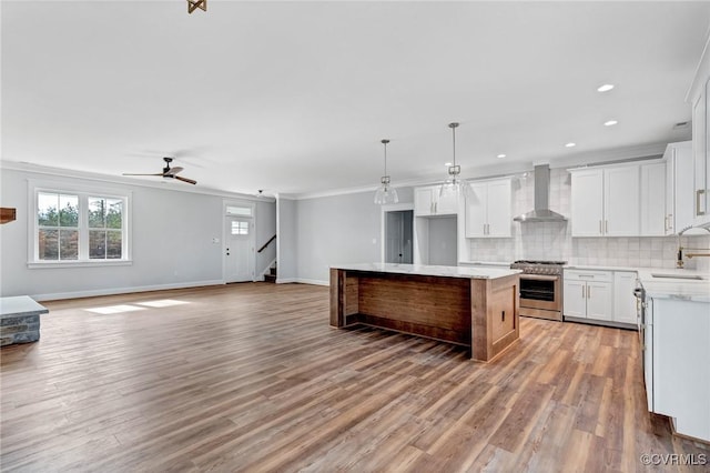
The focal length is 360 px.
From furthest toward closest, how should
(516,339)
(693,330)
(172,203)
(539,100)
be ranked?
(172,203), (516,339), (539,100), (693,330)

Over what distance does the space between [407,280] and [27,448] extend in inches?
144

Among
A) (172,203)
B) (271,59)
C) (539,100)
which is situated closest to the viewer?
(271,59)

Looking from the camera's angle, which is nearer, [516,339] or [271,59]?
[271,59]

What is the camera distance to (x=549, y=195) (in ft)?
20.0

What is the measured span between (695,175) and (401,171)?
189 inches

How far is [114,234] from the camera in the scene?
26.6ft

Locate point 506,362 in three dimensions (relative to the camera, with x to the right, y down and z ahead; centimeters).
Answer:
(151, 125, 361)

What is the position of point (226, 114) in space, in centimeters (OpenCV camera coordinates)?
(-142, -135, 403)

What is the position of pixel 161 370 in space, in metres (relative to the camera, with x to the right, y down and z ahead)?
(-1.80, 1.24, 3.37)

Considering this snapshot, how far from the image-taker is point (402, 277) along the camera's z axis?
4594mm

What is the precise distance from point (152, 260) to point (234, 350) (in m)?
5.83

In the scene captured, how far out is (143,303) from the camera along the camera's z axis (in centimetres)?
691

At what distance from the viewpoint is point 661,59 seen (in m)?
2.78

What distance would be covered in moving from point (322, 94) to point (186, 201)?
7.01 m

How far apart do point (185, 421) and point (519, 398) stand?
2.42 m

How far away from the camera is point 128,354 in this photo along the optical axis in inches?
150

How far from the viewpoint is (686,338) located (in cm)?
224

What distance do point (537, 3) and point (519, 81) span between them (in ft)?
3.57

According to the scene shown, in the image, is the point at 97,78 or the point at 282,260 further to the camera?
the point at 282,260

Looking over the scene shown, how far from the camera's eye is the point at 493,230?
6422 millimetres

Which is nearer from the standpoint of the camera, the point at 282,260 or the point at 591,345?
the point at 591,345

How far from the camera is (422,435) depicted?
7.36 ft
